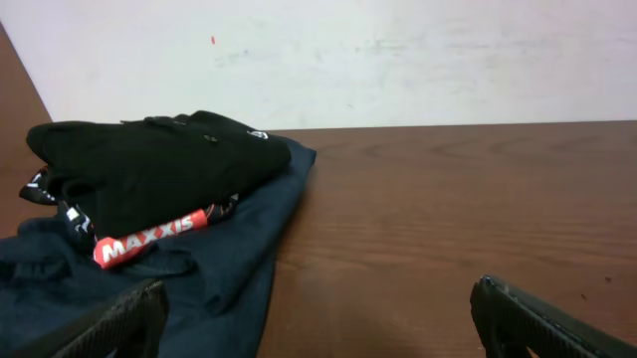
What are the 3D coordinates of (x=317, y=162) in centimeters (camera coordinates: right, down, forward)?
(-0.6, -2.6, 50.1)

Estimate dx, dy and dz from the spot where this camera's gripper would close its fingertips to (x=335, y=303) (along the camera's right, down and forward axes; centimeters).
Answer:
(1.4, 7.6, 18.9)

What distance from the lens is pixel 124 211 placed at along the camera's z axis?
24.1 cm

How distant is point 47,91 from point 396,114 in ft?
2.130

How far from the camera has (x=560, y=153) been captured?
493mm

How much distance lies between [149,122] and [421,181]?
1.103 ft

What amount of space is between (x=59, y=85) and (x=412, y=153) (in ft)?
2.113

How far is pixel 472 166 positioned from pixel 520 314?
0.439m

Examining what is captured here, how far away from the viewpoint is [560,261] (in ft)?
1.029

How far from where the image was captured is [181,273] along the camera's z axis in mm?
247

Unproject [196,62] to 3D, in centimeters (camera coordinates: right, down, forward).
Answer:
(-21.5, -20.4, 55.7)

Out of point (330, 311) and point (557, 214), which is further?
point (557, 214)

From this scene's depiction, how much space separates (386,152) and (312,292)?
0.292 metres

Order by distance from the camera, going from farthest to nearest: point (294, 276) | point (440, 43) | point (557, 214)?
point (440, 43) > point (557, 214) > point (294, 276)

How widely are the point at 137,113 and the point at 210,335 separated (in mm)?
524

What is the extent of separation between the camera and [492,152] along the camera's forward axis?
1.657ft

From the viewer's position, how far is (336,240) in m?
0.353

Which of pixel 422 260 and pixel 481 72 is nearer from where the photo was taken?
pixel 422 260

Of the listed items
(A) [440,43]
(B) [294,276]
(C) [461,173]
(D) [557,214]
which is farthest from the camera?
(A) [440,43]

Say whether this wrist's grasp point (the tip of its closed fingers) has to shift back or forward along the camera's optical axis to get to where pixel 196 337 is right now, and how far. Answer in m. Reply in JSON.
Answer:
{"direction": "forward", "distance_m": 0.131}

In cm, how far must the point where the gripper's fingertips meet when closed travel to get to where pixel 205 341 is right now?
17.2

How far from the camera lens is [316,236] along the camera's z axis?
1.184 feet

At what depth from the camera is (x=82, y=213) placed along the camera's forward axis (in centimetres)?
27.7

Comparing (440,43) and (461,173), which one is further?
(440,43)

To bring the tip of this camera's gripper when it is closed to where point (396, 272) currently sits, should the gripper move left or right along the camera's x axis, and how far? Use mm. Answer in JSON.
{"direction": "right", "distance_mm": 74}

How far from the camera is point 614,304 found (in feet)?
0.889

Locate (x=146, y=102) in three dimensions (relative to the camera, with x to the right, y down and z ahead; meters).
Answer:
(-0.324, -0.143, 0.599)
